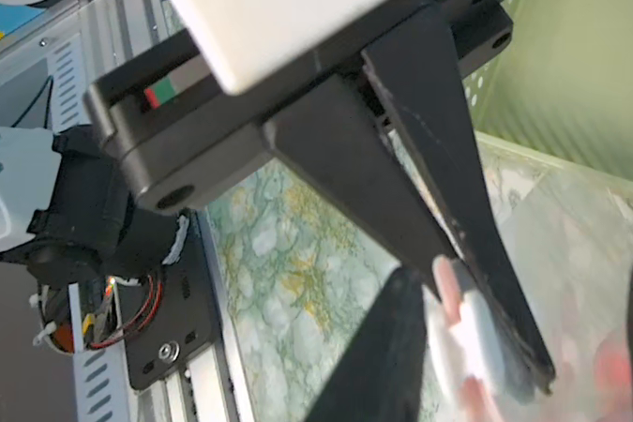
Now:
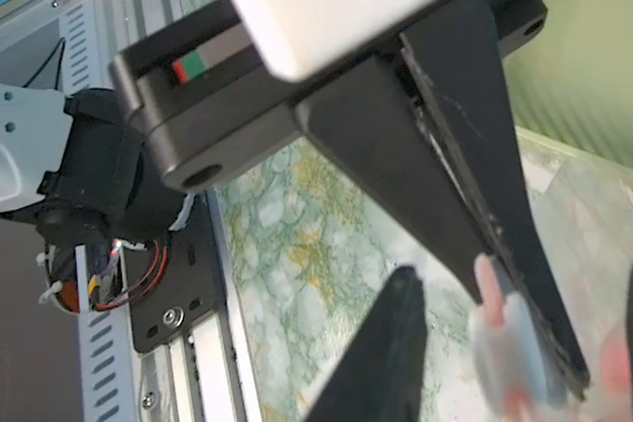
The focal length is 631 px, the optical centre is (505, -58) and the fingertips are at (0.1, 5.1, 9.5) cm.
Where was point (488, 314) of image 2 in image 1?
[446, 313]
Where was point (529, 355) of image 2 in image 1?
[488, 350]
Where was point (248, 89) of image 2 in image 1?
[215, 111]
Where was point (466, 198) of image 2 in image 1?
[432, 206]
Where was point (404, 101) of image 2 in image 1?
[369, 116]
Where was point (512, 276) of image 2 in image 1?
[475, 276]
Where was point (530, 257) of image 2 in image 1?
[493, 258]
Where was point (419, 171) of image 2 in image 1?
[384, 181]
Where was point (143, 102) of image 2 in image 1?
[115, 129]
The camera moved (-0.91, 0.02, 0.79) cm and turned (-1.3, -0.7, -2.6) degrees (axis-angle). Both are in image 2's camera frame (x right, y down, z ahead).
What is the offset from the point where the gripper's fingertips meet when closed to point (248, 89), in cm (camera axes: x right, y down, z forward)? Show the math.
In image 1: (215, 111)
Lens distortion: small
Corrected for the turn = (215, 111) rotated by (1.3, 0.7, 2.6) degrees = (219, 82)
Parallax in x = 219 - 248 = -29 px
Pixels from centre = 219 - 505 = -286 px
Depth = (focal length * move right - pixels from centre * move ahead) / parallax = (631 * (-0.91) - (-286) * 0.79) / (-29) = (-574.21 - (-225.94)) / (-29) = -348.27 / (-29) = 12.0 cm
Right of the camera: about -4.9 cm
Down from the camera: about 2.6 cm
From the fingertips = (right, down, depth) - fingertips = (-4.9, 2.6, 12.0) - (0.1, 5.1, 9.5) = (-5.0, -2.5, 2.5) cm
Between the fingers? no
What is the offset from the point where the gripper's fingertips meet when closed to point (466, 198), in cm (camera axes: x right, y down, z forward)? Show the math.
In image 1: (432, 206)
Lens distortion: small
Corrected for the turn = (432, 206) rotated by (1.3, 0.7, 2.6) degrees = (429, 186)
Parallax in x = 429 - 466 = -37 px
Pixels from centre = 429 - 505 = -76 px
Depth = (focal length * move right - pixels from centre * move ahead) / parallax = (631 * (-0.91) - (-76) * 0.79) / (-37) = (-574.21 - (-60.04)) / (-37) = -514.17 / (-37) = 13.9 cm
Right of the camera: about -0.9 cm
Down from the camera: about 5.3 cm
From the fingertips = (right, down, depth) - fingertips = (-0.9, 5.3, 13.9) - (0.1, 5.1, 9.5) = (-1.0, 0.2, 4.4) cm
Between the fingers? no
